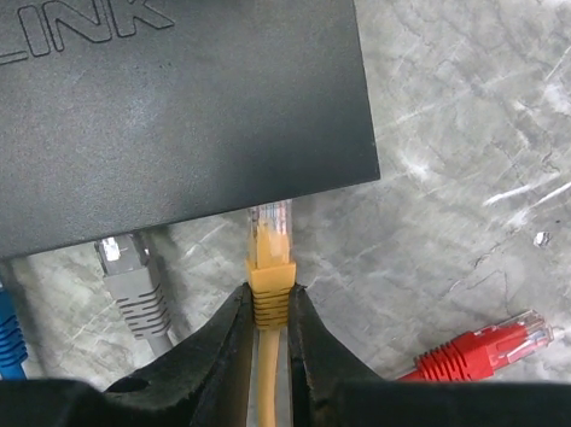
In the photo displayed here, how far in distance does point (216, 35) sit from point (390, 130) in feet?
0.19

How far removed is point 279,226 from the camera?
13.5 centimetres

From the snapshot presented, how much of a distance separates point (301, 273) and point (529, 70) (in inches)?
3.53

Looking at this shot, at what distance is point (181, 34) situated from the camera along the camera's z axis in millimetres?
107

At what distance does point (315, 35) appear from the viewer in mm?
109

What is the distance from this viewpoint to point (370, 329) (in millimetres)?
155

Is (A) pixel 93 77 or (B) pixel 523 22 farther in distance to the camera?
(B) pixel 523 22

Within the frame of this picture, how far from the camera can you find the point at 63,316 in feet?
0.49

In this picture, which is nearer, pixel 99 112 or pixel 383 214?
pixel 99 112

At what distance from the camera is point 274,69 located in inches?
4.34

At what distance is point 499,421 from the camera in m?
0.03

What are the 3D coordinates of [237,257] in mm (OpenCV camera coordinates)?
(-15, 14, 147)

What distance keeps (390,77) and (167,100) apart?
0.06 m

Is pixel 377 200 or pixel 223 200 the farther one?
pixel 377 200

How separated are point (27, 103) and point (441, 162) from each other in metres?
0.11

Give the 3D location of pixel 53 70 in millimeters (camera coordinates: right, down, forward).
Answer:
(-52, -32, 107)

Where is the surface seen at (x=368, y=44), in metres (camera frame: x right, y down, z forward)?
(0.023, -0.047, 0.134)

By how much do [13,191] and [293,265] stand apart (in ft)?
0.25

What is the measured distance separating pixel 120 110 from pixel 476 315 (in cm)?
12.5

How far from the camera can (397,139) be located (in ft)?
0.46

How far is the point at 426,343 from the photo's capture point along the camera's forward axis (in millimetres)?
157
